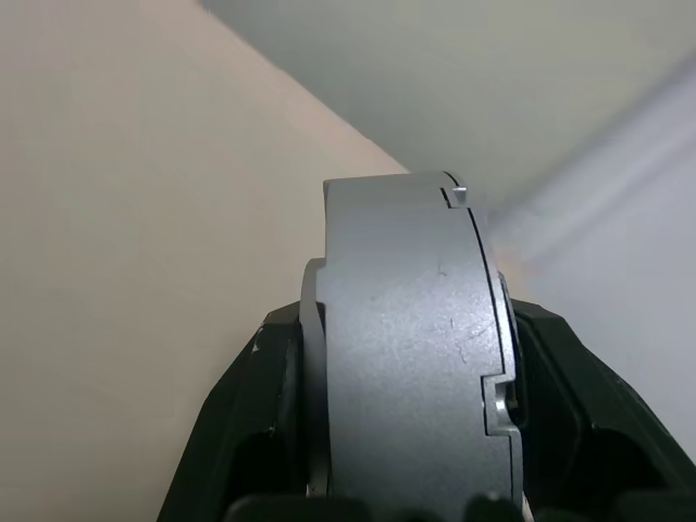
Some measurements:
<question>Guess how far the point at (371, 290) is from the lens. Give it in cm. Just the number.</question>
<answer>7.6</answer>
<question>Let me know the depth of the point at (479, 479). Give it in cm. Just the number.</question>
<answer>6.5</answer>
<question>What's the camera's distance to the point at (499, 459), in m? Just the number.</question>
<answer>0.064</answer>
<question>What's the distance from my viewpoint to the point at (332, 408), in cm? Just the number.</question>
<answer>6.8</answer>
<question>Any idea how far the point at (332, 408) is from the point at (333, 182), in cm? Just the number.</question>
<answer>5.1</answer>
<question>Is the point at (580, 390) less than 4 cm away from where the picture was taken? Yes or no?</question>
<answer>no</answer>
